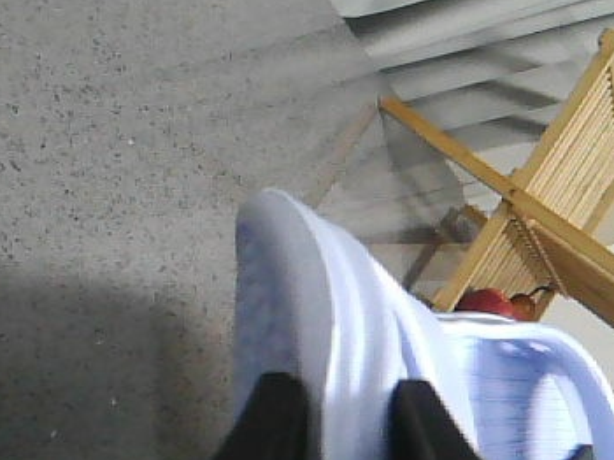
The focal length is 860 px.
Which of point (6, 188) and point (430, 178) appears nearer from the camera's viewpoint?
point (6, 188)

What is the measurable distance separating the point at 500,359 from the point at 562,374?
0.029m

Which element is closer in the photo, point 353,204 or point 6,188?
point 6,188

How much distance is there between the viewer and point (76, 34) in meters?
0.416

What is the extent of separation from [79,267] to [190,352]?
0.103m

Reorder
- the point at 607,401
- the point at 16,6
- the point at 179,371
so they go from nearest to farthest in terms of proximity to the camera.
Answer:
1. the point at 607,401
2. the point at 16,6
3. the point at 179,371

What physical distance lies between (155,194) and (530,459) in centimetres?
23.5

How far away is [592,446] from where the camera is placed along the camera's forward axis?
0.341 m

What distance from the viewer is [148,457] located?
41.2cm

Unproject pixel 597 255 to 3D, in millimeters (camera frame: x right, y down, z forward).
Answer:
(291, 26, 858)

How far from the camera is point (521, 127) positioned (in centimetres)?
122.3

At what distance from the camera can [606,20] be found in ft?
3.206

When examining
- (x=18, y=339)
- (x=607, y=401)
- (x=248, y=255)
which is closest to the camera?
(x=248, y=255)

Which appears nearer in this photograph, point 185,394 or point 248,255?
point 248,255

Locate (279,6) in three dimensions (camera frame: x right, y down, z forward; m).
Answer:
(-0.023, -0.186, 0.713)

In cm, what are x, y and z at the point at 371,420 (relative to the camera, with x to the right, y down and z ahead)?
(0.8, 2.3, 10.4)

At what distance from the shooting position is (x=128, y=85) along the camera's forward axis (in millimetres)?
455

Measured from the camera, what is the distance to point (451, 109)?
1.166 m

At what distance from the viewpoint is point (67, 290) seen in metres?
0.375

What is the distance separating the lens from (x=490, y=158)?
4.309 ft

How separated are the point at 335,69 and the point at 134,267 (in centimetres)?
45.8

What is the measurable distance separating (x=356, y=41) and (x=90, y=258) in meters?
0.613

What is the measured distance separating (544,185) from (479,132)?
1.006 ft
